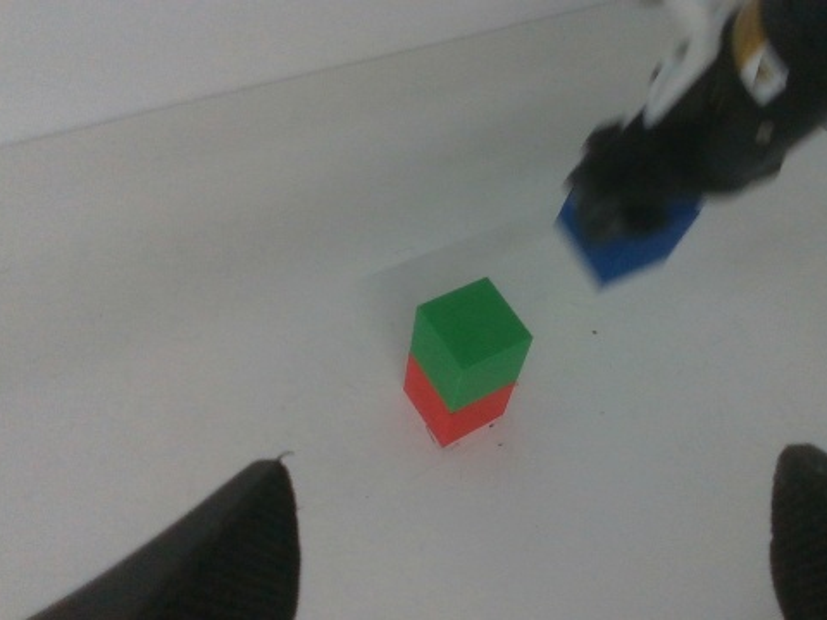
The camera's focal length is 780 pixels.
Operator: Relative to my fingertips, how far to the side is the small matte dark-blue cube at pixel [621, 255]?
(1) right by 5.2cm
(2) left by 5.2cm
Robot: 1
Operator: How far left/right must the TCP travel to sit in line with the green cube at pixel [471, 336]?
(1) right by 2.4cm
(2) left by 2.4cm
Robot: 2
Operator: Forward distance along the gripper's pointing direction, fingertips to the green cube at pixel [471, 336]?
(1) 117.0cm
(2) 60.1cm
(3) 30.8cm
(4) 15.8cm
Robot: 3
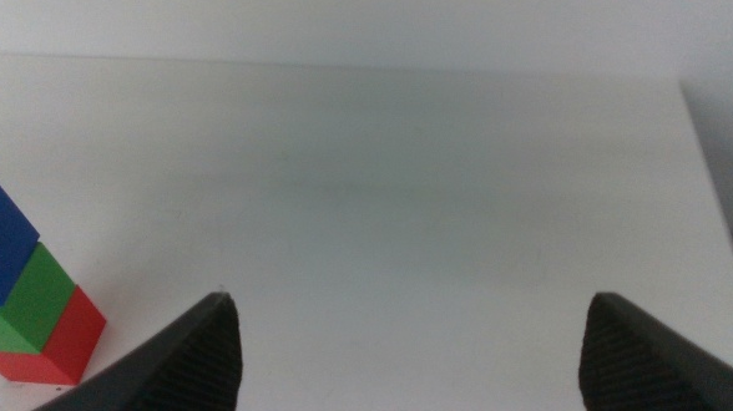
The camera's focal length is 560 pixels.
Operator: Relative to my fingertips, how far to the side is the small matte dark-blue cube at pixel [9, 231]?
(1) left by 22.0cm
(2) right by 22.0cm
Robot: 1
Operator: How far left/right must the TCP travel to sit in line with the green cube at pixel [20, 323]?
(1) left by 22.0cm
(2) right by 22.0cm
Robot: 1
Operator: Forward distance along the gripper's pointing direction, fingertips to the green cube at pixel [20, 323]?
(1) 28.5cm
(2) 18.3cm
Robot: 2
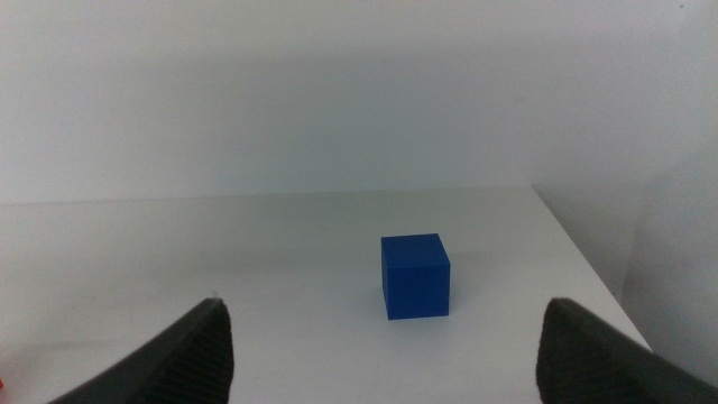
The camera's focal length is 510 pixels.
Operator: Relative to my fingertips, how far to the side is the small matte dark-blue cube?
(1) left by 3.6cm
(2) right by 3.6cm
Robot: 2
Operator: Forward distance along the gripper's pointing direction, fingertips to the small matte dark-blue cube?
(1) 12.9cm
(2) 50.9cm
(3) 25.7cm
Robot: 3
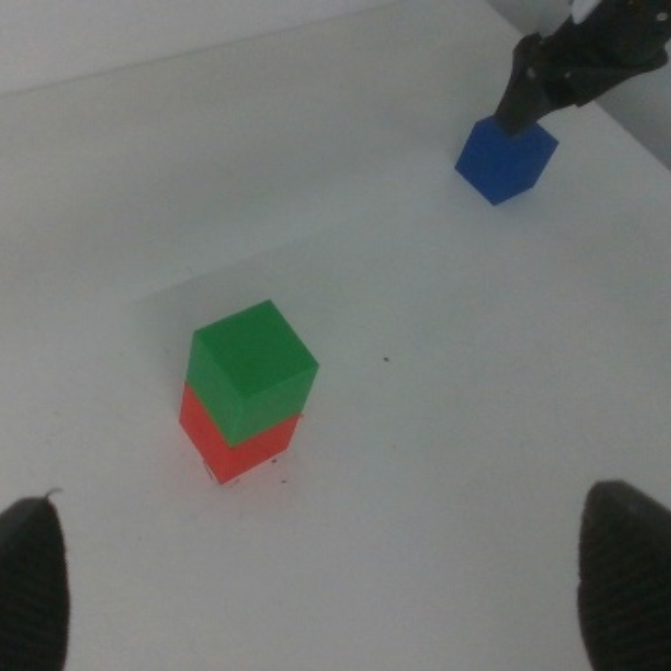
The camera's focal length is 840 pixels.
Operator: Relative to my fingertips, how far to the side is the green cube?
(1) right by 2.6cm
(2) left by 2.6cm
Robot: 2
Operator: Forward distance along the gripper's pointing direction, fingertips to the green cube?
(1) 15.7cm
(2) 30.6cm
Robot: 2
